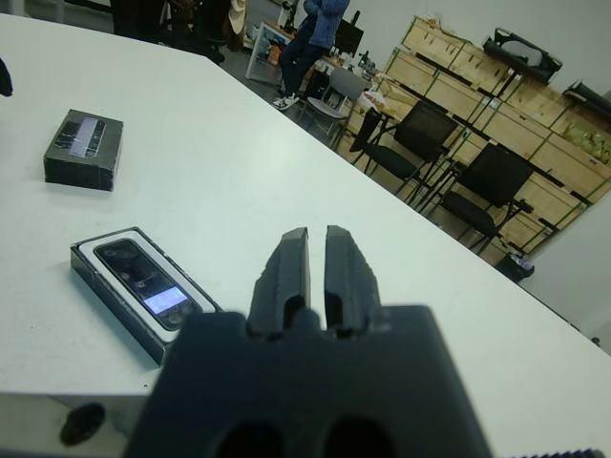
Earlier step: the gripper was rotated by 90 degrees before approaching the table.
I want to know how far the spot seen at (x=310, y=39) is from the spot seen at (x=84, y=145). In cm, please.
319.4cm.
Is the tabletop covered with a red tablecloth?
No, the tabletop is not covered with a red tablecloth.
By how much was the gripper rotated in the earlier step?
The gripper was rotated by 90 degrees.
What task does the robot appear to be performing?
Picking up or handling small boxes
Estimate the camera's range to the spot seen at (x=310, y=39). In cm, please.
280.2cm.
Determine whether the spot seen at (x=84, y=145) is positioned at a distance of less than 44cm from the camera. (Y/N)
Y.
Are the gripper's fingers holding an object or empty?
Empty
